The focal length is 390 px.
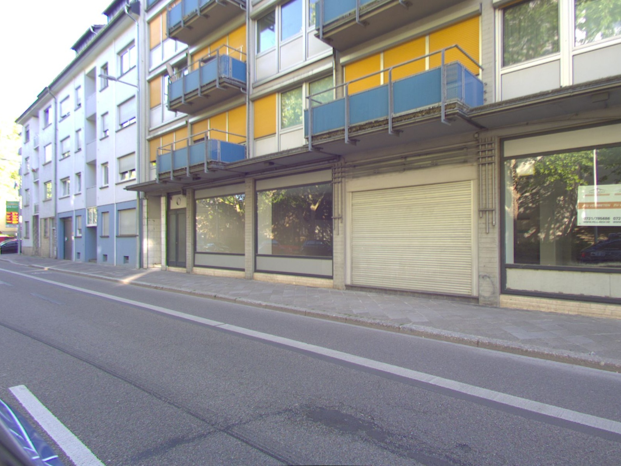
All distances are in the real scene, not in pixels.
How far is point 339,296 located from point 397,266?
1.60m

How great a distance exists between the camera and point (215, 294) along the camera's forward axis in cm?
1080

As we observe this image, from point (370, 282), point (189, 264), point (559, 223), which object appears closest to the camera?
point (370, 282)

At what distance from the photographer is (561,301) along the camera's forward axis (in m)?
6.93

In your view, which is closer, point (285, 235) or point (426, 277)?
point (426, 277)

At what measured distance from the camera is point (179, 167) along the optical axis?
542 inches

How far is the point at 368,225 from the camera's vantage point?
9.96 m

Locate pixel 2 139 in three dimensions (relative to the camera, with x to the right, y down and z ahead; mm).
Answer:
(-59950, -17750, 77827)

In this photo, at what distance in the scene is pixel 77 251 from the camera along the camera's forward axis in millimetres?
26260

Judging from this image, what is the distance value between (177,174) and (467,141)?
9.87 meters

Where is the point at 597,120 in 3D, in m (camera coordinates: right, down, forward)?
(5.04, -1.91, 6.58)

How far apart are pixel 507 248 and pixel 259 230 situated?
807cm

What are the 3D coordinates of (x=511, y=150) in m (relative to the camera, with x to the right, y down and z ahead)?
(4.02, -1.61, 7.57)

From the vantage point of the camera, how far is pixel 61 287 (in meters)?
13.8

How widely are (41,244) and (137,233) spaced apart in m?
20.0

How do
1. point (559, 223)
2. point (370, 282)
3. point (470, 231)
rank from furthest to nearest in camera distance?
point (559, 223) > point (370, 282) > point (470, 231)

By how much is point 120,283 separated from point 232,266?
4.55m

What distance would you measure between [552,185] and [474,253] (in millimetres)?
5474

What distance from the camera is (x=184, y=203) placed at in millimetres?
16539

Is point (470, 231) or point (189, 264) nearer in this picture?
point (470, 231)

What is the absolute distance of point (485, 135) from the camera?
25.6 ft

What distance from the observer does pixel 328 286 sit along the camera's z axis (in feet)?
35.7

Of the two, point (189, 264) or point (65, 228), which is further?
point (65, 228)
